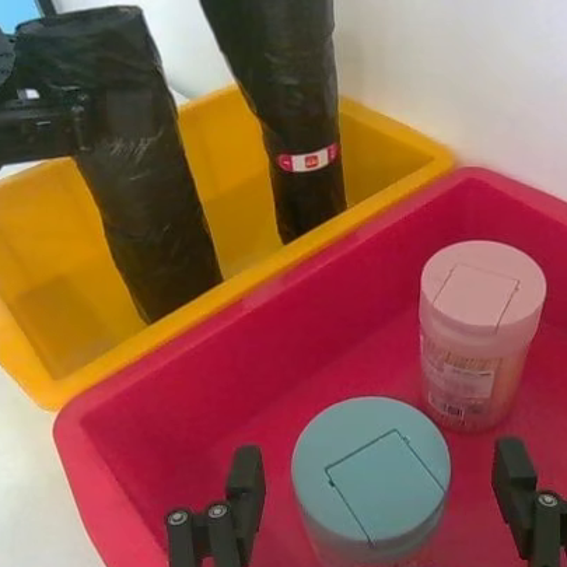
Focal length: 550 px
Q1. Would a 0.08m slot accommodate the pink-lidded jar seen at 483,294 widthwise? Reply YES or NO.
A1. YES.

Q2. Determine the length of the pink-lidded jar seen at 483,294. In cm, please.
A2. 8.7cm.

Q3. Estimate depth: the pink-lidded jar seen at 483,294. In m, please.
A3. 0.214m.

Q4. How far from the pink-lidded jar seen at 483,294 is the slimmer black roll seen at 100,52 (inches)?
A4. 6.8in.

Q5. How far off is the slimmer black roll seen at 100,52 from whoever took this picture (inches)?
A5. 8.0in.

